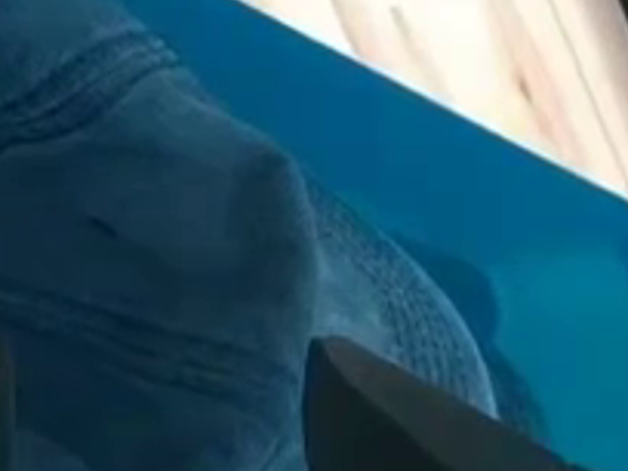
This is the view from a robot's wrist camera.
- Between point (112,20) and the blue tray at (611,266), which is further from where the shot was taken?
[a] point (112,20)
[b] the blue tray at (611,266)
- [b]
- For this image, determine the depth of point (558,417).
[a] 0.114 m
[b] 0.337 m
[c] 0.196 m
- [b]
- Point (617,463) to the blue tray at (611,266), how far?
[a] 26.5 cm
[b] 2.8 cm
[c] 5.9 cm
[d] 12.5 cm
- [c]
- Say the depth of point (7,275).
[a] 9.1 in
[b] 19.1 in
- [a]
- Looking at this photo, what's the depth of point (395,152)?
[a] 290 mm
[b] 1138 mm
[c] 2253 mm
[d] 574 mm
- [a]
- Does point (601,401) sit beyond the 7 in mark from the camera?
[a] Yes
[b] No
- [a]
